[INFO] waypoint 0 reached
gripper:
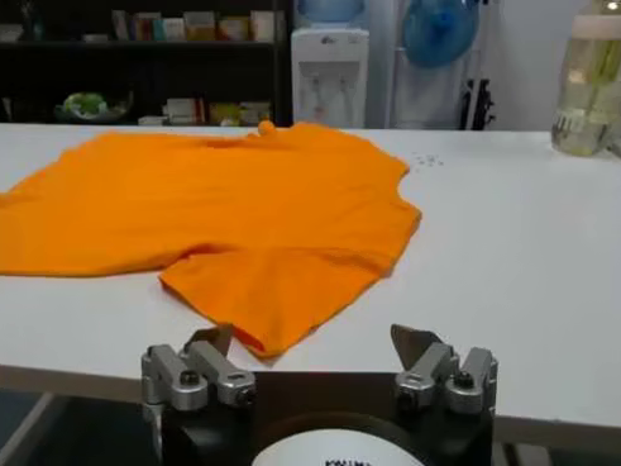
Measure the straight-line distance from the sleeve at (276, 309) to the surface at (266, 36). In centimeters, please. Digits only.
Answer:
163
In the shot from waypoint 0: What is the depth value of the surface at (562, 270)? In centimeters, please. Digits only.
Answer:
39
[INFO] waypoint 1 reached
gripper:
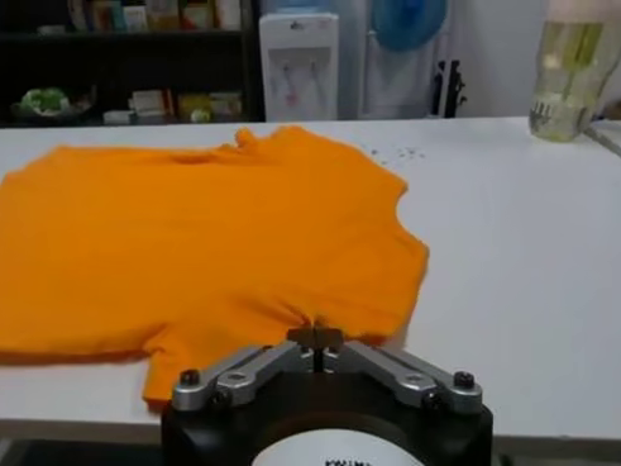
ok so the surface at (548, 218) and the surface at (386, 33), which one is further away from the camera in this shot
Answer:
surface at (386, 33)
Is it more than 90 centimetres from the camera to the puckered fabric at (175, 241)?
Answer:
no
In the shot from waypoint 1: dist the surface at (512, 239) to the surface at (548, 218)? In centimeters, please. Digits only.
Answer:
7
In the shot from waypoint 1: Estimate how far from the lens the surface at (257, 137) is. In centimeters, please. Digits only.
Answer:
69
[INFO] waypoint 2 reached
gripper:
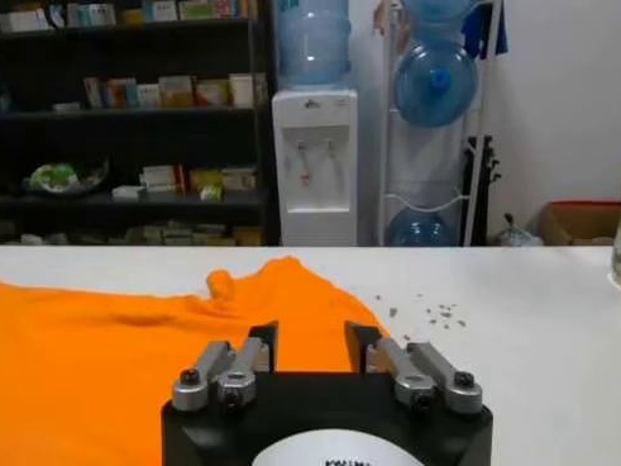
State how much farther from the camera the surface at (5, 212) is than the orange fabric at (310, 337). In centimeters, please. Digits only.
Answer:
168
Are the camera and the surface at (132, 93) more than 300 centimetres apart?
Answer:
no
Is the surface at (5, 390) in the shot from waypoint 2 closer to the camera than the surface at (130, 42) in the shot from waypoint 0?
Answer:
yes
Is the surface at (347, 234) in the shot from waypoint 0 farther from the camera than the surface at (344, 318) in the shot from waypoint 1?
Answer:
yes
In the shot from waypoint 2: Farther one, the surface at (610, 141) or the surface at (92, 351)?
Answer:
surface at (610, 141)
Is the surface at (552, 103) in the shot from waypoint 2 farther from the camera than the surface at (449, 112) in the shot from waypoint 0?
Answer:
no
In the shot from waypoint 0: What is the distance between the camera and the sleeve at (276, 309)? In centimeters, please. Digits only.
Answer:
34
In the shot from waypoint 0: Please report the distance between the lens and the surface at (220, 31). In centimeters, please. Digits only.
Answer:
185
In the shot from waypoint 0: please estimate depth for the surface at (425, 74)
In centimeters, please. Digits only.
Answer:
195
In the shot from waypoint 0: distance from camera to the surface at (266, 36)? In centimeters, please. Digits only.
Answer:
170
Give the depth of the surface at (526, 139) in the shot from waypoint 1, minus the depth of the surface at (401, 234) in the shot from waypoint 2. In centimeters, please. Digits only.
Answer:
-104
